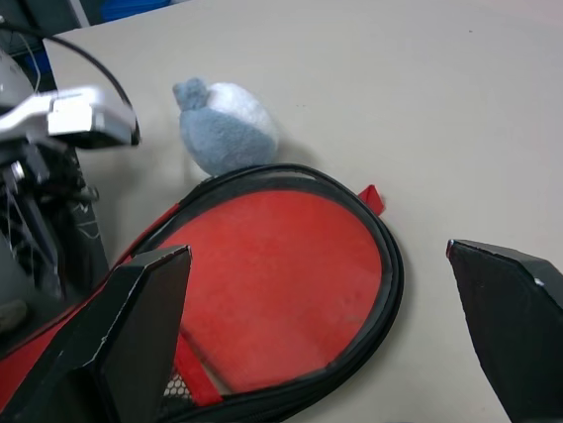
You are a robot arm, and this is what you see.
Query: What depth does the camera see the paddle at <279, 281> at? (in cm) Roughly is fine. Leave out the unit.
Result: 26
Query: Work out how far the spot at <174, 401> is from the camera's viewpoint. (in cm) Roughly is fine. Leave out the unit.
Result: 21
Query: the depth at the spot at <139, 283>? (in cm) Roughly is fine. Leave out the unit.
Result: 7
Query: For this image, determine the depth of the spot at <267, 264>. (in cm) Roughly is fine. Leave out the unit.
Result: 27
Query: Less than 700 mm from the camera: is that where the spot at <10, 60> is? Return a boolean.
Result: True
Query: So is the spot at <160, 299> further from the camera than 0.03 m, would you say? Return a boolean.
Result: True
